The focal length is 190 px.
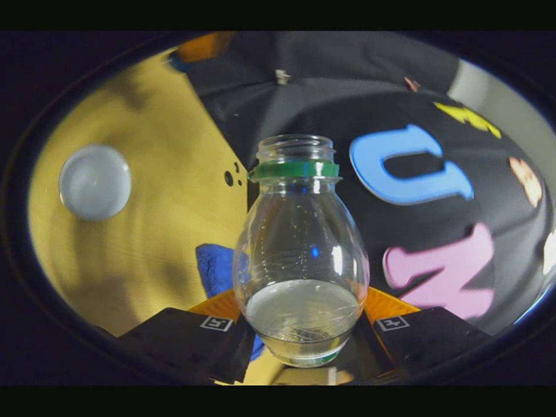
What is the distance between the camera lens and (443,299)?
0.878ft

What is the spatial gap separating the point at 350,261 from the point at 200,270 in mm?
296

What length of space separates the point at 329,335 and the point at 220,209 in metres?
0.39

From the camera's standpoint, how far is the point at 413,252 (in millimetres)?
347

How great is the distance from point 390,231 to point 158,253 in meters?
0.47

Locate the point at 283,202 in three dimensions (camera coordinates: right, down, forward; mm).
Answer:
(2, -3, 79)

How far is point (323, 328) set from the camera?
71 millimetres

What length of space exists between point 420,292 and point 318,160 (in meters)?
0.47

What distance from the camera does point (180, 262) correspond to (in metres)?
0.25

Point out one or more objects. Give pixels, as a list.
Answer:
- clear plastic water bottle (301,255)

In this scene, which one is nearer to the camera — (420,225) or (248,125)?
(420,225)

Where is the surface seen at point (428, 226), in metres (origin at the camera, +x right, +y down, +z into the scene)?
(0.376, 0.049, 0.352)

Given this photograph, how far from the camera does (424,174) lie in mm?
343

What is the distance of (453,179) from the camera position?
31.4 cm

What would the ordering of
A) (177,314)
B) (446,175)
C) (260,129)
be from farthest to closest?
(260,129) > (446,175) > (177,314)

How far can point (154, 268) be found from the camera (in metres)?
0.20

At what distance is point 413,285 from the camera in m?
0.31

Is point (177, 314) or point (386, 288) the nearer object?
point (177, 314)
